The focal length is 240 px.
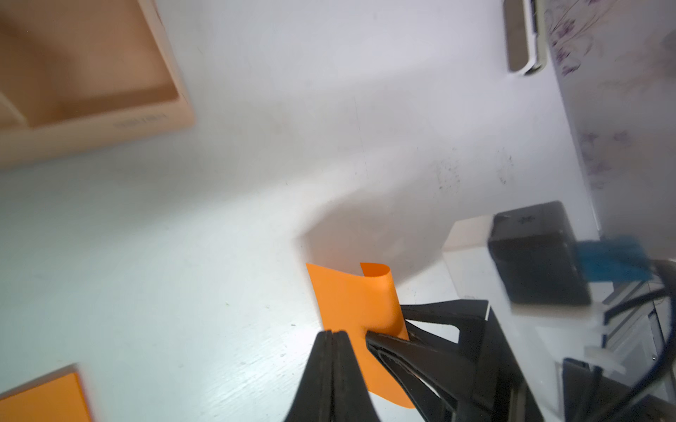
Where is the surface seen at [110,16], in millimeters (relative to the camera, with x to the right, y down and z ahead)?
(-168, -135, 177)

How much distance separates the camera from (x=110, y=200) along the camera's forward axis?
18.2 centimetres

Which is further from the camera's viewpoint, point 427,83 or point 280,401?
point 427,83

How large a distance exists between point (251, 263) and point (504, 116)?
14.54 inches

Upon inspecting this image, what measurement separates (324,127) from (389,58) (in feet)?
0.376

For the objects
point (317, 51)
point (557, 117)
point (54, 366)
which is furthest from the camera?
point (557, 117)

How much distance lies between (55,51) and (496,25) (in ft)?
1.551

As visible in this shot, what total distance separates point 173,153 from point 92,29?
0.094 metres

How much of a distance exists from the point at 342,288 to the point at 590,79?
1.822ft

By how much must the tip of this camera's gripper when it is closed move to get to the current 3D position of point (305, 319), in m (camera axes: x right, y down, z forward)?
(-0.027, 0.050, 0.132)

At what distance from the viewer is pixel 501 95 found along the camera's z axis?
1.073 feet

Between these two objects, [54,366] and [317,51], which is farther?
[317,51]

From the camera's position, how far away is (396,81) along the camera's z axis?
0.272 m

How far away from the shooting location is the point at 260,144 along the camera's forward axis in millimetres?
221

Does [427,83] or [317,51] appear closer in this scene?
[317,51]

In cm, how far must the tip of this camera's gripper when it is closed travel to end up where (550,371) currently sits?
9.1

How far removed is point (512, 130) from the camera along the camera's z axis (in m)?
0.331

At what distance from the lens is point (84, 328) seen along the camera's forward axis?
0.175 m

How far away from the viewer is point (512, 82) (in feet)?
1.097

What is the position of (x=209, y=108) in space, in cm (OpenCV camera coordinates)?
(-10.9, -8.2, 20.8)

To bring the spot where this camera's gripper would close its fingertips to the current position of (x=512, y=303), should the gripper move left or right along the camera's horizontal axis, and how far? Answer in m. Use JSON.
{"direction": "right", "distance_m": 0.072}

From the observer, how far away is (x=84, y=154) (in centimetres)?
17.8

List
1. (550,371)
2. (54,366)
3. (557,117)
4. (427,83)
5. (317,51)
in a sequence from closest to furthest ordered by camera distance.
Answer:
(550,371), (54,366), (317,51), (427,83), (557,117)

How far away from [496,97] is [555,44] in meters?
0.254

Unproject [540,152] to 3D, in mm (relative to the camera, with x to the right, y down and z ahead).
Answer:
(305, -77, 349)

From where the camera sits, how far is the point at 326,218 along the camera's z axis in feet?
0.782

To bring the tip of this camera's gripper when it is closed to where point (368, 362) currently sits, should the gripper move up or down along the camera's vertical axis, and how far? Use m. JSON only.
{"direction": "down", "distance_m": 0.066}
